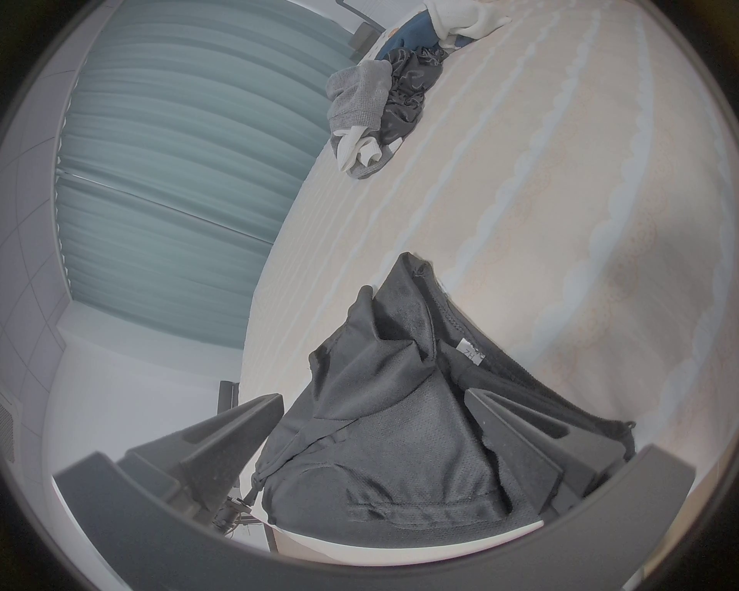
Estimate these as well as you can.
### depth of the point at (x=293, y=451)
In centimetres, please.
24.6 cm

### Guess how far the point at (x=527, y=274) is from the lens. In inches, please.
4.0 in

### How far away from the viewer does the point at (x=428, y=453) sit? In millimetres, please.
107 mm

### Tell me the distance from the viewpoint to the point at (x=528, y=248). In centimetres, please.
10.3 cm

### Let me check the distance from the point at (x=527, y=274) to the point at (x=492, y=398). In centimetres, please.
7.5 cm

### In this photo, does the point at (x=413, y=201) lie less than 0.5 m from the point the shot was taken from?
yes

